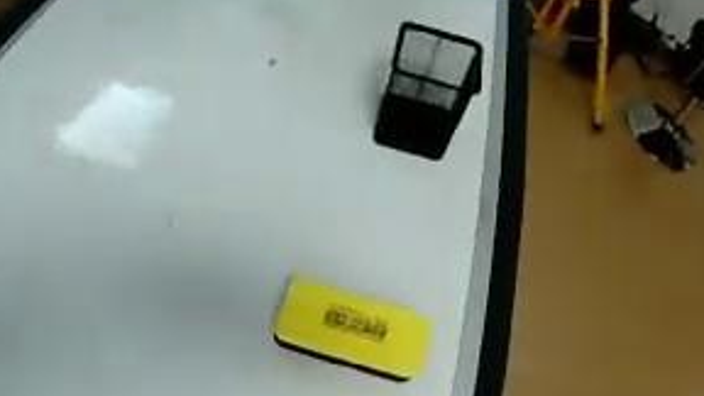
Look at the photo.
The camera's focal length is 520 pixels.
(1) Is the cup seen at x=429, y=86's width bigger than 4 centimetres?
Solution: yep
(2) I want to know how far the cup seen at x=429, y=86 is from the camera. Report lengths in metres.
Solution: 0.422 metres
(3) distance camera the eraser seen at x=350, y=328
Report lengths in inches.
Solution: 14.4 inches
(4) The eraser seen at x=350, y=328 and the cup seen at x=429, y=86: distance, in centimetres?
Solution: 20.9 centimetres
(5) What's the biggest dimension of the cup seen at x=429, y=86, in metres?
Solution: 0.123 metres
